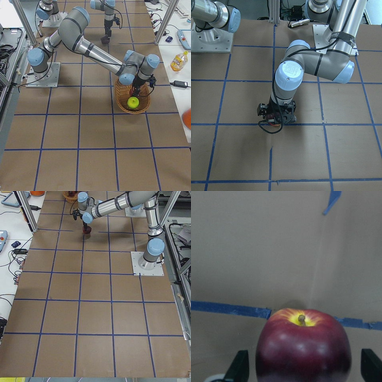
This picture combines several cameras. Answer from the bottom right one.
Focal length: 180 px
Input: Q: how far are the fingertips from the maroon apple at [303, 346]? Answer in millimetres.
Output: 44mm
